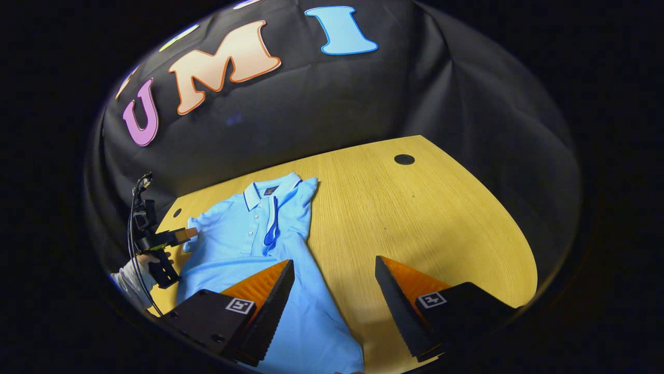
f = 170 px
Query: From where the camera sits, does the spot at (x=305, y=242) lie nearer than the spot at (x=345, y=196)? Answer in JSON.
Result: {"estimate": true}
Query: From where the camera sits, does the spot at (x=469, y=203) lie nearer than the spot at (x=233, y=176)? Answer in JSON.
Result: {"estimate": true}
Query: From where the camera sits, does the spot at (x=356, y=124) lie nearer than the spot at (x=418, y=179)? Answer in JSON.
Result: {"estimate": false}
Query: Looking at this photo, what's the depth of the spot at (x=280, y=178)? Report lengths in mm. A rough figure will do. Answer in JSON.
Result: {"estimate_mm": 433}
